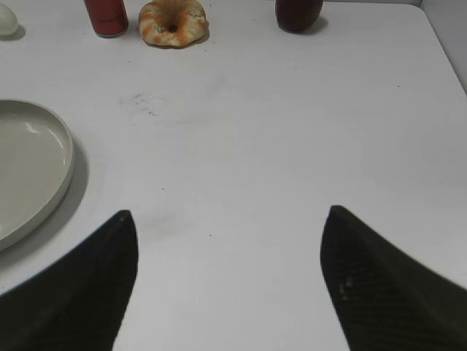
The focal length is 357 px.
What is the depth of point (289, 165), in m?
0.354
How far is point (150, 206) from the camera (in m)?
0.334
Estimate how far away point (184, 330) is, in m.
0.274
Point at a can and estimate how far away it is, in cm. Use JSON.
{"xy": [106, 15], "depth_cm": 46.8}
